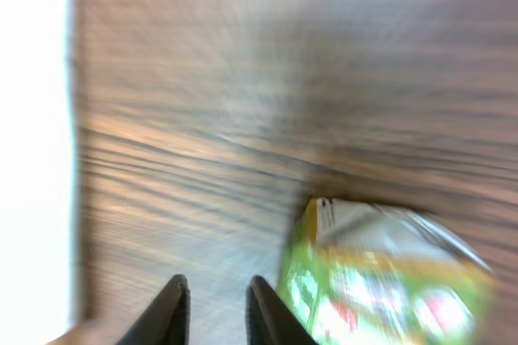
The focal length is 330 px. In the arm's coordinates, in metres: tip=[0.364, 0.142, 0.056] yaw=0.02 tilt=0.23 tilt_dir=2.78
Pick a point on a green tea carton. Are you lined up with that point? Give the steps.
Green tea carton: pixel (386, 285)
Spot straight below the gripper: (246, 202)
Error right in the picture ≈ 0.056 m
Error up in the picture ≈ -0.015 m
Picture right, in the arm's axes = (cos(yaw), sin(yaw)) = (cos(0.02), sin(0.02)) = (1.000, 0.020)
Picture up, in the arm's axes = (-sin(yaw), cos(yaw)) = (-0.020, 1.000)
Move = error right × picture right + error up × picture up = 0.056 × (1.000, 0.020) + (-0.015) × (-0.020, 1.000) = (0.056, -0.014) m
Goal = tip + move = (0.364, 0.142) + (0.056, -0.014) = (0.420, 0.128) m
Distance to move = √(0.056² + (-0.014)²) = 0.058 m
Lined up (within 0.02 m)? 0.058 ≥ 0.02, so no
